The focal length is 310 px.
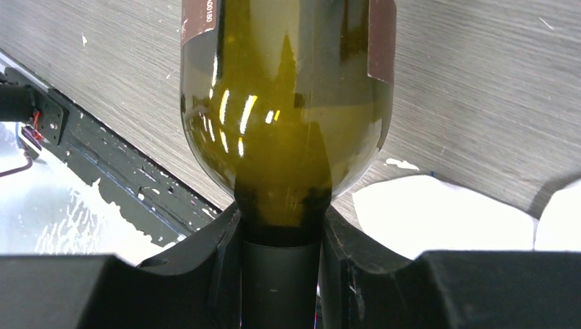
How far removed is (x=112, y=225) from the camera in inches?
18.89

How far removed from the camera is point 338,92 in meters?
0.083

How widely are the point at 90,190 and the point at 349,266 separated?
0.545 meters

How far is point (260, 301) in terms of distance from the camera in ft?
0.333

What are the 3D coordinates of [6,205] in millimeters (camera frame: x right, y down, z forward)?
(-593, 87, 637)

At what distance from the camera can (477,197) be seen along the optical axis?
254 mm

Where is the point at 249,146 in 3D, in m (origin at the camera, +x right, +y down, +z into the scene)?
(-0.011, -0.005, 0.086)

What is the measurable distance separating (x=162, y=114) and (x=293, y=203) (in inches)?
14.65

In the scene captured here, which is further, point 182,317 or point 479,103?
point 479,103

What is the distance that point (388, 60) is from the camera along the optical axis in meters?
0.094

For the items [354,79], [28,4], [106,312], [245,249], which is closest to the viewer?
[106,312]

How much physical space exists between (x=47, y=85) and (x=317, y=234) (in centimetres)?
62.8

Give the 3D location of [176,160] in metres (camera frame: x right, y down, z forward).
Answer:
(-0.151, -0.005, 0.411)

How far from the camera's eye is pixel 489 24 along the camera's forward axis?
0.246 metres

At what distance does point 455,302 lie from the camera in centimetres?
3.3

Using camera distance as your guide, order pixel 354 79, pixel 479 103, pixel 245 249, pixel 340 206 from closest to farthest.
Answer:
pixel 354 79
pixel 245 249
pixel 479 103
pixel 340 206

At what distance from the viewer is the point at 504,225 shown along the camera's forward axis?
244 millimetres

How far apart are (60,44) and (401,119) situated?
55.1 cm

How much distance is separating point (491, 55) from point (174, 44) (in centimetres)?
34.7

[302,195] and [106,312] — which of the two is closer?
[106,312]

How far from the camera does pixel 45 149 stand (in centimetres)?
55.0

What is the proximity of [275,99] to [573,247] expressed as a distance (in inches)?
10.27

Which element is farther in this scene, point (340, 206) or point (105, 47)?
point (105, 47)
